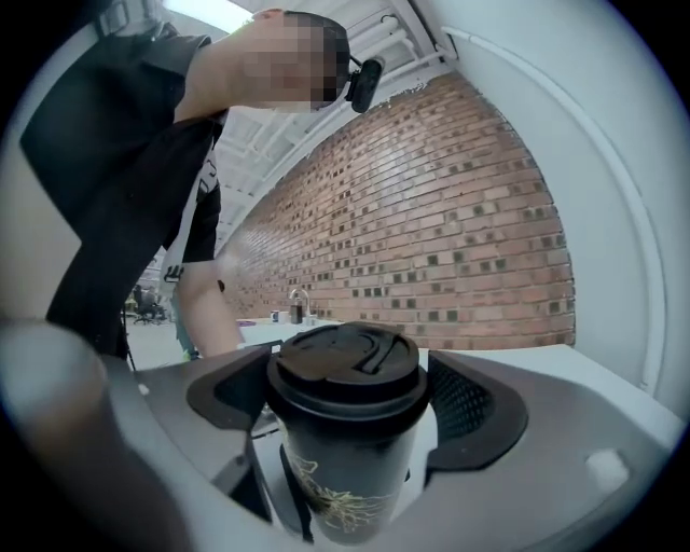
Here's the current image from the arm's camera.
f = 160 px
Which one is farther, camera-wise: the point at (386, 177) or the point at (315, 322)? the point at (315, 322)
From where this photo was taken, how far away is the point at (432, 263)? 66.2 cm
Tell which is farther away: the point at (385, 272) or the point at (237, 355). the point at (385, 272)
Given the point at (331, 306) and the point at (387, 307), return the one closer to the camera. the point at (387, 307)
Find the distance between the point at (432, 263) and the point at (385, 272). 23.4 cm
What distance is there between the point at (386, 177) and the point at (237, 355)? 101.6 cm
